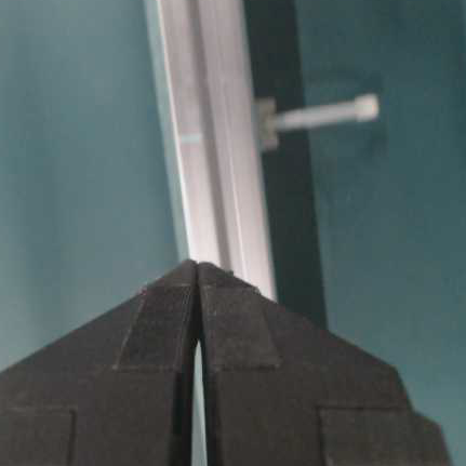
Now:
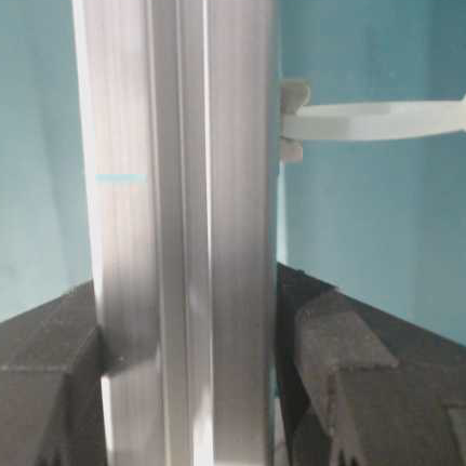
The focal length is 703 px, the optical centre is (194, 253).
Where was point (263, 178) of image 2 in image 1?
moved
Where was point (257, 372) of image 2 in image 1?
moved
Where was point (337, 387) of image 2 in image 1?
on the gripper
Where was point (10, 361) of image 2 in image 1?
on the gripper
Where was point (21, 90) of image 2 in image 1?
out of view
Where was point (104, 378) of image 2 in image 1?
moved
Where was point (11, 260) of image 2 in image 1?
out of view
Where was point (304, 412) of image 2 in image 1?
on the gripper
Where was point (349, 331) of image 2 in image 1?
on the gripper
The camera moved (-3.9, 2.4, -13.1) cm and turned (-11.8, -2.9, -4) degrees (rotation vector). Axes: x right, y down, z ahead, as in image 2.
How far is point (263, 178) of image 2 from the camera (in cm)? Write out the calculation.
Match in image 1: it moved, so can't triangulate
Depth ≈ 10.5 cm
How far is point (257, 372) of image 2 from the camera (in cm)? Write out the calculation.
Match in image 1: it moved, so can't triangulate
Depth ≈ 11.3 cm
